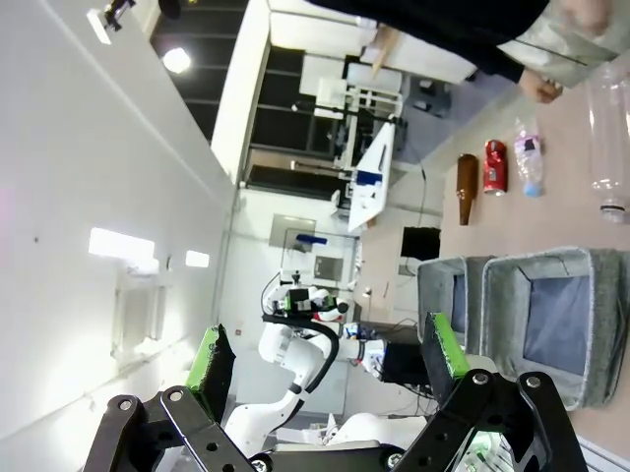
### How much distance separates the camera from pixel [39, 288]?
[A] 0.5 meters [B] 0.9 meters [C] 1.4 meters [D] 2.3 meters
C

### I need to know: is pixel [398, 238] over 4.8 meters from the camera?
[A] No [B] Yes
A

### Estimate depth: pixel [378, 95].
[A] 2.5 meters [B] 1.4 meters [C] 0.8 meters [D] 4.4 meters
D

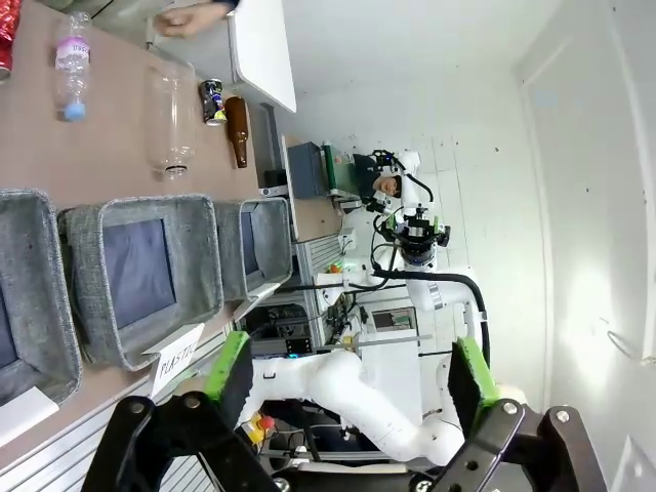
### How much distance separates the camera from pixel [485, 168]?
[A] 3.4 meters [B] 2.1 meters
A

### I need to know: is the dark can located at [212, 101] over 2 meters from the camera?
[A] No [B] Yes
A

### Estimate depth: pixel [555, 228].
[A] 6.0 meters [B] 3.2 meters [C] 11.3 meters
B

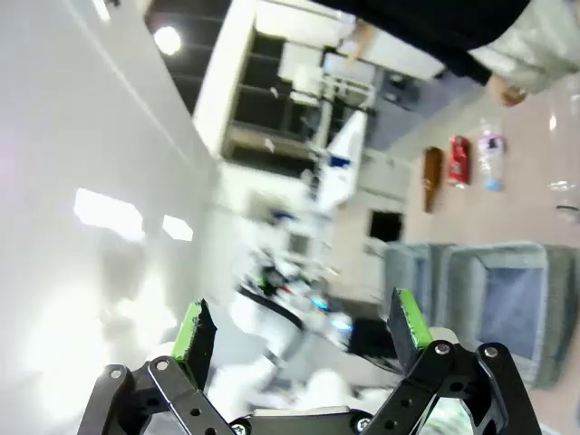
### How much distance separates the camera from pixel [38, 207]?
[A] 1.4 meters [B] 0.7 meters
A

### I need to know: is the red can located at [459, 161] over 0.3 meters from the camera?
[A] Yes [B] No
A

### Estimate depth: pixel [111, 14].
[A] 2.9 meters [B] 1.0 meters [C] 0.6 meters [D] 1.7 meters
D

